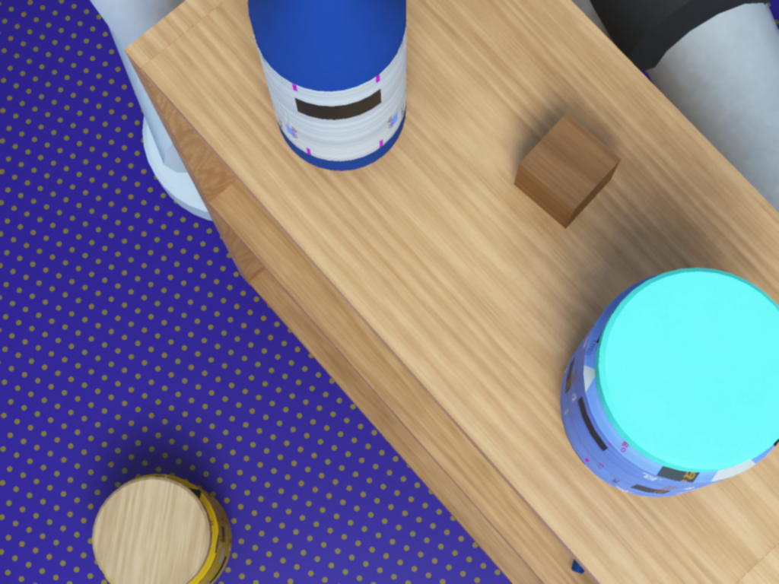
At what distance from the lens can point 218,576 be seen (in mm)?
1018

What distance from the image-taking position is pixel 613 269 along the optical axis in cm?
60.6

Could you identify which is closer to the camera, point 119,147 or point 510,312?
point 510,312

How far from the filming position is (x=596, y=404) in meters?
0.505

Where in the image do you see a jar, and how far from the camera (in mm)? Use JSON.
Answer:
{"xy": [161, 533], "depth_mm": 937}

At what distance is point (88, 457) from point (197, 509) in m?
0.150

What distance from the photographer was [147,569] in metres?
0.932

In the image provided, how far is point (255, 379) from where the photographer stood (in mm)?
1062

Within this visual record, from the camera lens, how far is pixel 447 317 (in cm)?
60.3

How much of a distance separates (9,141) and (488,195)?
0.611 metres

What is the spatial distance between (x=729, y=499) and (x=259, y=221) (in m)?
0.370

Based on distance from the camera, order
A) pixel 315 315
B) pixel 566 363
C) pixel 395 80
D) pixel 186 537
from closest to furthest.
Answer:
pixel 395 80 < pixel 566 363 < pixel 315 315 < pixel 186 537

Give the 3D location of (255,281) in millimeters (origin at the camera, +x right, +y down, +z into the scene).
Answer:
(-105, -8, 1067)

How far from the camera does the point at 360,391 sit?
1047mm

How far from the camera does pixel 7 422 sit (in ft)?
3.468

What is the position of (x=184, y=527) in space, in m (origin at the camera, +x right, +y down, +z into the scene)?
(-0.141, 0.162, 0.938)

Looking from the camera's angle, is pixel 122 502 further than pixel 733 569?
Yes

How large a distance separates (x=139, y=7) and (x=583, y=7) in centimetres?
27.2
